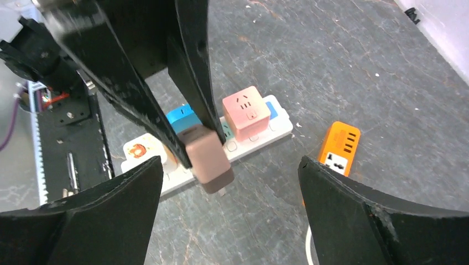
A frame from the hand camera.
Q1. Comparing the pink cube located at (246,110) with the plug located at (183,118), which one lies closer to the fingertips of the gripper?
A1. The plug.

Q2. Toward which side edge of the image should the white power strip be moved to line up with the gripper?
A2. Right.

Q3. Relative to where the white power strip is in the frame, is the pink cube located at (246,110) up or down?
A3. Up.

